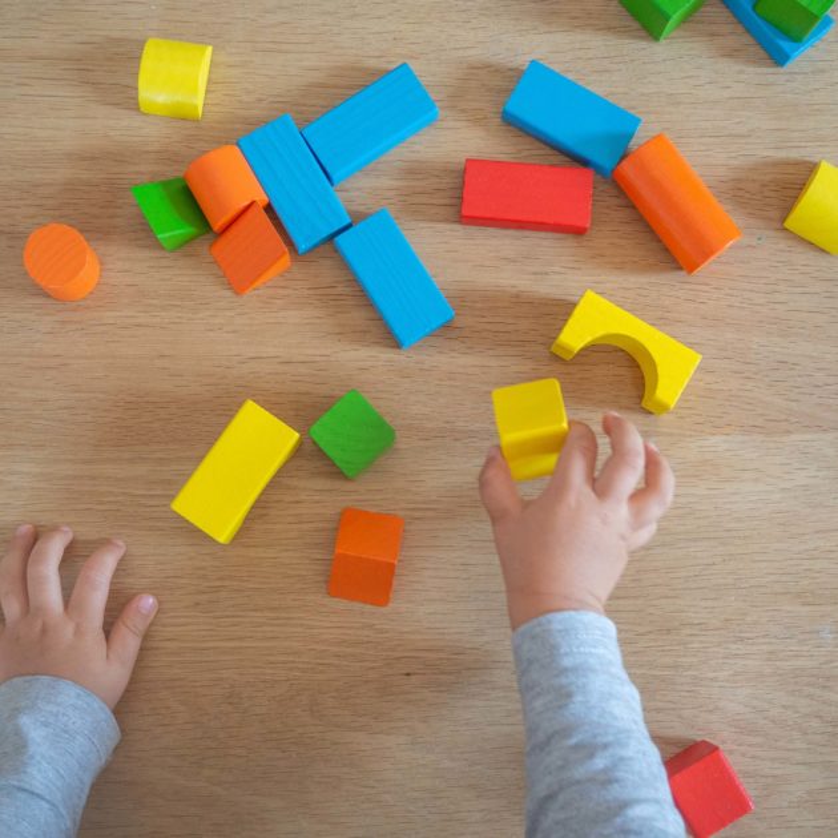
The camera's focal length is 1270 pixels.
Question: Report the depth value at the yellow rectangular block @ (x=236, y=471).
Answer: The distance between the lens and the yellow rectangular block @ (x=236, y=471) is 549 mm.

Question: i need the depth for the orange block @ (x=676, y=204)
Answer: Seen from the camera, the orange block @ (x=676, y=204) lies at a depth of 564 mm.

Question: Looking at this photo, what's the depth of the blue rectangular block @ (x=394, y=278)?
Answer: In camera coordinates, the blue rectangular block @ (x=394, y=278) has a depth of 563 mm.

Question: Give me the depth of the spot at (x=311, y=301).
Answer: The depth of the spot at (x=311, y=301) is 574 mm.

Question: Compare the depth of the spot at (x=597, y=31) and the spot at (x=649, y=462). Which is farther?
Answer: When the spot at (x=597, y=31) and the spot at (x=649, y=462) are compared by camera distance, the farther is the spot at (x=597, y=31).

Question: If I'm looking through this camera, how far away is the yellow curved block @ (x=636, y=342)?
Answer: The image puts the yellow curved block @ (x=636, y=342) at a depth of 553 mm.

